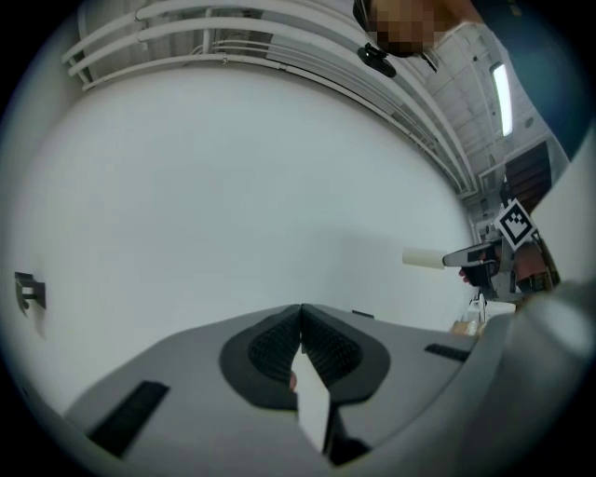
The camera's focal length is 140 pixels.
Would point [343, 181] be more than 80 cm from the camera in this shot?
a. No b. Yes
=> a. No
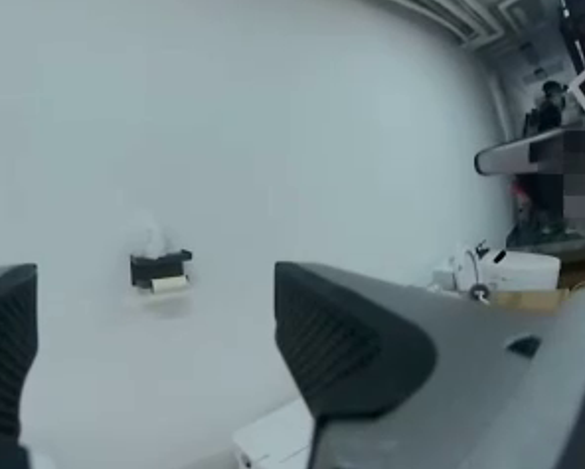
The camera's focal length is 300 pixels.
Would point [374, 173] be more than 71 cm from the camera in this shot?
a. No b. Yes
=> b. Yes
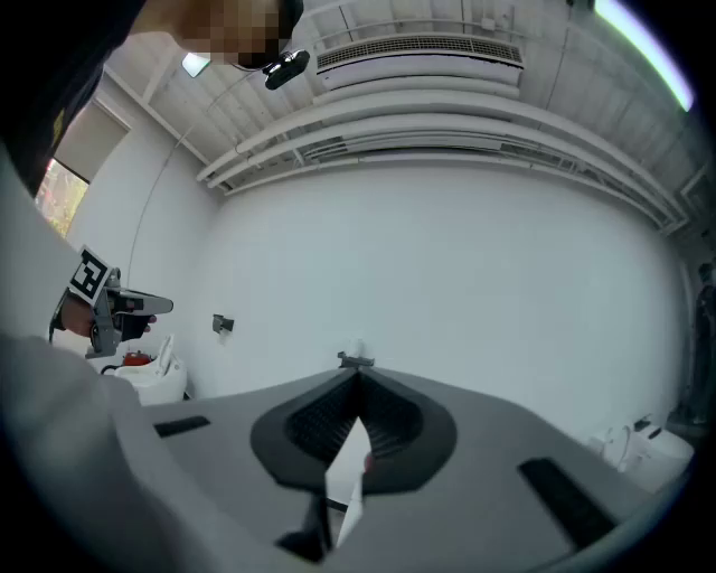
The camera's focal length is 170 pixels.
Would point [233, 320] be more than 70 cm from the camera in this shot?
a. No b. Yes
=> b. Yes
